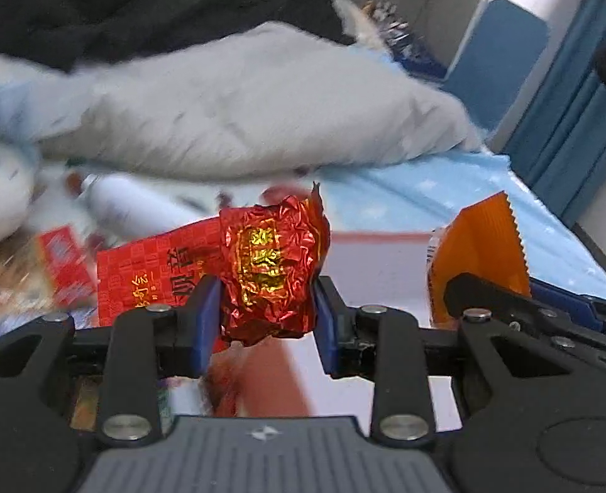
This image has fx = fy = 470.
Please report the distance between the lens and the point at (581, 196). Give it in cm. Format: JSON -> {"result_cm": 220.3}
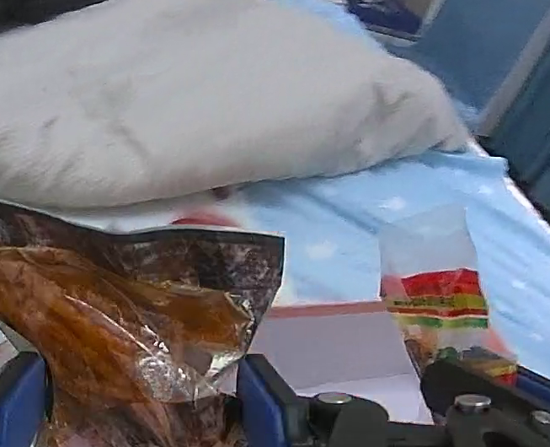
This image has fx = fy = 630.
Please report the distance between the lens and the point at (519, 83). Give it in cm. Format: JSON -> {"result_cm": 246.9}
